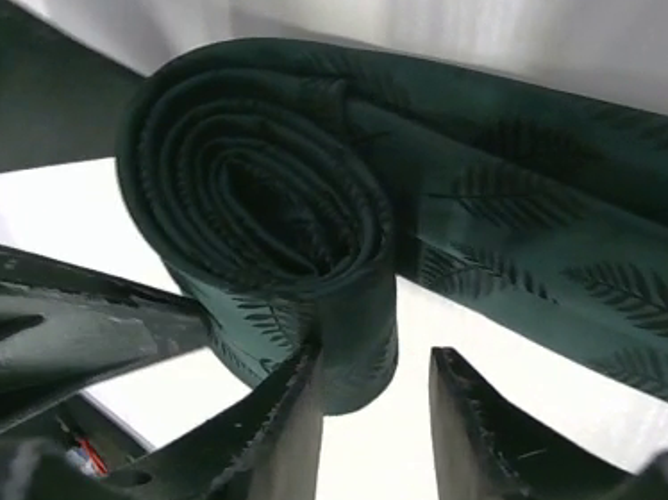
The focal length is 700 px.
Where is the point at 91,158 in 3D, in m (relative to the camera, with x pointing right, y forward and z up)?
(-0.076, 0.226, 0.029)

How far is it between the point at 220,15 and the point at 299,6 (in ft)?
0.108

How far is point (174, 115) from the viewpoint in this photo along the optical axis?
7.01 inches

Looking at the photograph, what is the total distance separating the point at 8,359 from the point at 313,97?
94 millimetres

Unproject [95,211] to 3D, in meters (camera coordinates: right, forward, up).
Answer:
(-0.114, 0.342, 0.018)

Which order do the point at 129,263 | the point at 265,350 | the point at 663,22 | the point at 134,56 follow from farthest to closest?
the point at 129,263
the point at 134,56
the point at 265,350
the point at 663,22

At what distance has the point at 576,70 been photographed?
148 millimetres

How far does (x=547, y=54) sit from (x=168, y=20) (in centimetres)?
13.0

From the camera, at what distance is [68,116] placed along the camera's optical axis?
21.8 centimetres

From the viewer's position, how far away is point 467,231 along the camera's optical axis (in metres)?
0.163

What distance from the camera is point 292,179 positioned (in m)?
0.171

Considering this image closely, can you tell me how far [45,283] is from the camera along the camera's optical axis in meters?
0.157

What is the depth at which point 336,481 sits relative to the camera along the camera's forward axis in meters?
0.369

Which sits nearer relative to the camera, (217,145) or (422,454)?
(217,145)

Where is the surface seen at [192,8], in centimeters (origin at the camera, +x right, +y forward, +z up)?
(-4.3, 21.7, 7.4)

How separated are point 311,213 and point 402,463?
179 mm

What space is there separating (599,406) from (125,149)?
0.150m

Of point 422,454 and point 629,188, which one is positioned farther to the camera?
point 422,454

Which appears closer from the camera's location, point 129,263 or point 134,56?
point 134,56

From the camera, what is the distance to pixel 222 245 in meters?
0.165

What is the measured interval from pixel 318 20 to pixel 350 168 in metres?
0.048

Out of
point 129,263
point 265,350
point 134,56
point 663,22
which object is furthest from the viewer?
point 129,263

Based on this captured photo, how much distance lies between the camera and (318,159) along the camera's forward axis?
169 mm
